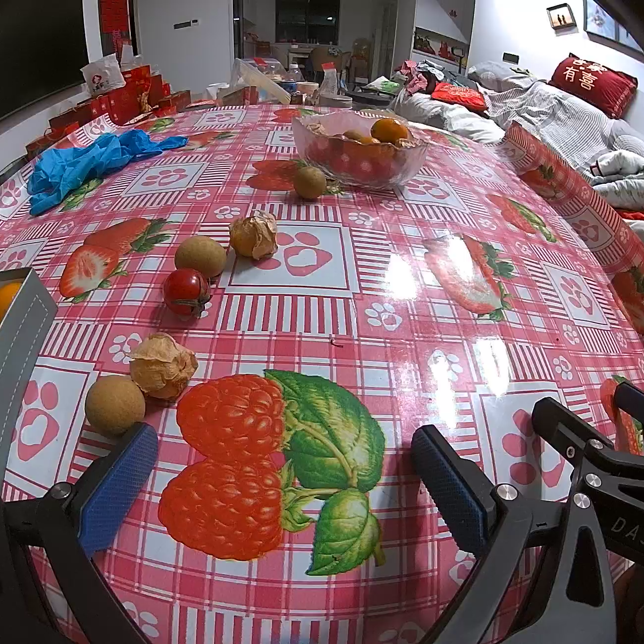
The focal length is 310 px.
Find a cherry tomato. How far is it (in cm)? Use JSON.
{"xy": [186, 289], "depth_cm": 13.6}
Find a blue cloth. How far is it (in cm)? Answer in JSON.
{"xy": [59, 171], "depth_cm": 26.2}
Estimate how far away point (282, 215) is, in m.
0.207
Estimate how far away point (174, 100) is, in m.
1.887
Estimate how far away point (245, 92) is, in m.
0.539
